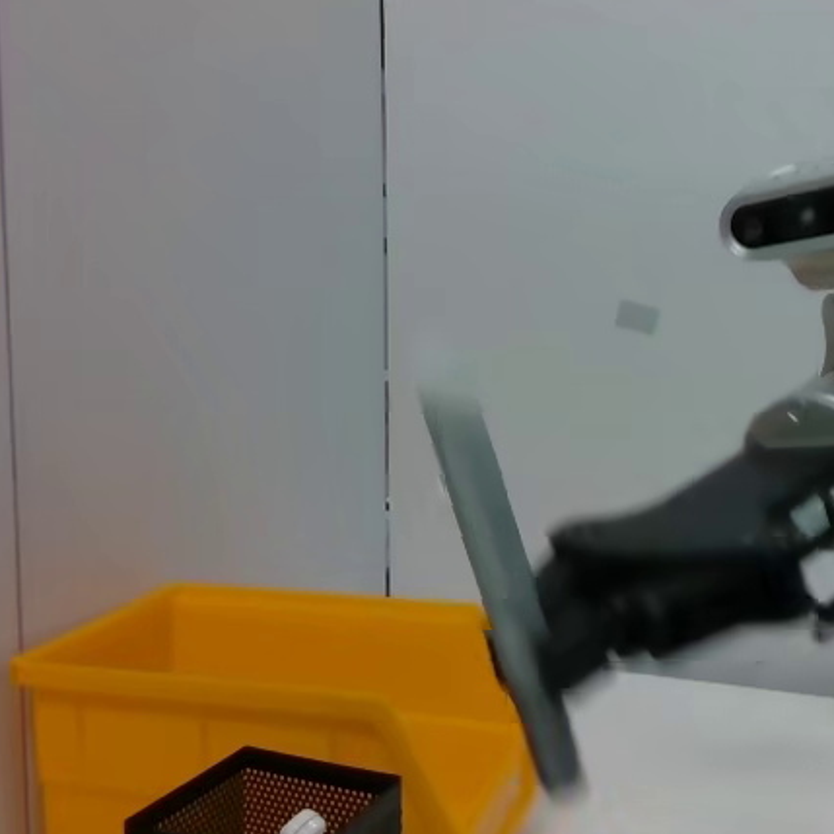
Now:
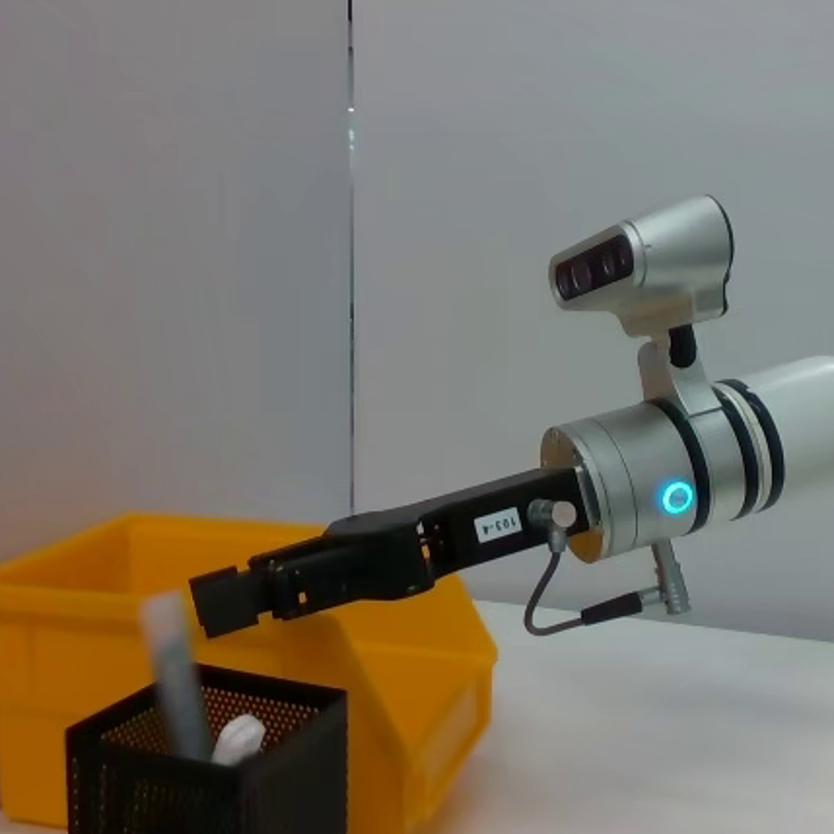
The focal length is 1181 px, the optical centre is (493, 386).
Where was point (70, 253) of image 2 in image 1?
[116, 329]
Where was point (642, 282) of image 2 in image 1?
moved
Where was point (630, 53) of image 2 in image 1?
[660, 115]
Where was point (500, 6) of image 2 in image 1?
[530, 70]
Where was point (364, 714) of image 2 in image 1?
[414, 800]
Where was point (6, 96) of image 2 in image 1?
[55, 179]
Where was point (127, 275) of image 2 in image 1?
[170, 347]
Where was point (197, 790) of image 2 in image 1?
out of view
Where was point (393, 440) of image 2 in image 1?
[428, 499]
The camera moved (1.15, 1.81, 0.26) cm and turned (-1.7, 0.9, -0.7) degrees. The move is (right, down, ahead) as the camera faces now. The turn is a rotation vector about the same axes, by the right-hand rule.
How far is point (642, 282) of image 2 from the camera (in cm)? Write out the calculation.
Match in image 1: it moved, so can't triangulate
Depth ≈ 48.0 cm
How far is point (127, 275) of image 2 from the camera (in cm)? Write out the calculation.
Match in image 1: (170, 347)
Lens distortion: small
Corrected for the turn = (170, 347) rotated by (1.7, -0.9, 0.7) degrees = (150, 308)
Parallax in y = 308 - 275 = 33 px
Pixels from centre = 308 - 386 = -78 px
Depth = (focal length * move down - pixels from centre * move ahead) / parallax = (1181 * 1.81 - (-78) * 0.26) / 33 = (2137.61 - (-20.28)) / 33 = 2157.89 / 33 = 65.4 cm
